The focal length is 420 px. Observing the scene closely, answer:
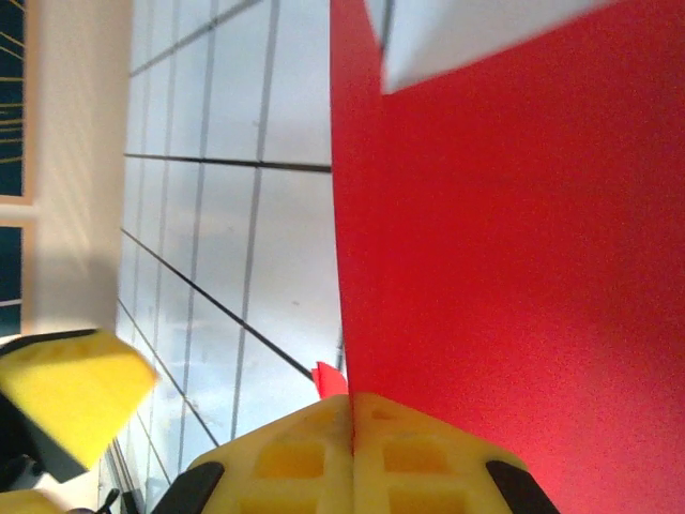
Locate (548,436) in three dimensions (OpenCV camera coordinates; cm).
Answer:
(5.7, 4.8, 11.5)

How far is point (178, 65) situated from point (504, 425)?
0.39m

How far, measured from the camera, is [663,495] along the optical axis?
0.10 m

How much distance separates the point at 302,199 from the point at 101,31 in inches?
22.48

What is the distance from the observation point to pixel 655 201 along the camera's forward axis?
96 mm

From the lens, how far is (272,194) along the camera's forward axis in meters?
0.24

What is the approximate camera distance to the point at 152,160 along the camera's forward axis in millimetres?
451

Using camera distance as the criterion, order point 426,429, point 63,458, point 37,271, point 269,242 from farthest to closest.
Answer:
point 37,271, point 269,242, point 63,458, point 426,429

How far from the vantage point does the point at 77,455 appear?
0.17 metres

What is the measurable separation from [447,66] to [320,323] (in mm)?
121

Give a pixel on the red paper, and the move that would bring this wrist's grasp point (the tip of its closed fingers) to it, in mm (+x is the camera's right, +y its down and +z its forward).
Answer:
(514, 269), offset (48, -32, 30)

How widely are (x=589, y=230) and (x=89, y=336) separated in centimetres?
18.2

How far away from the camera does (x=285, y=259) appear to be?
22.7 cm

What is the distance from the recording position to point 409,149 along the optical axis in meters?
0.15

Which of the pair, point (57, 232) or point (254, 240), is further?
point (57, 232)

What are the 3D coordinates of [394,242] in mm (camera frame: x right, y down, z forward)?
(20, -7, 160)

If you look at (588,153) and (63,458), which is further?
(63,458)

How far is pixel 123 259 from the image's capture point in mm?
566
